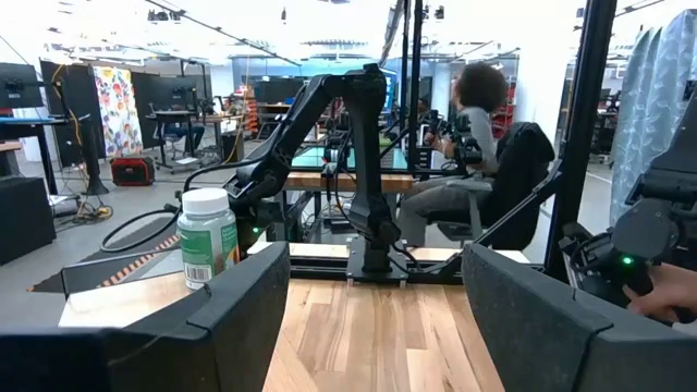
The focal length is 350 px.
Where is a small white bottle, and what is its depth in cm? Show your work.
Location: (207, 228)
Edge pixels: (181, 241), (236, 232)
Size in the image = √((236 − 181)² + (241 − 232)²) = 56 px
Physical size ≈ 6.1 cm
Depth = focal length × physical size ÷ size in the image = 350 × 6.1 ÷ 56 = 38.1 cm
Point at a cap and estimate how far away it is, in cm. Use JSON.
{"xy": [204, 200], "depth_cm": 39.4}
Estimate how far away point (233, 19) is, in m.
4.991
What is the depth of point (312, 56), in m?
5.223
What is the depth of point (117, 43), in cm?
498.0
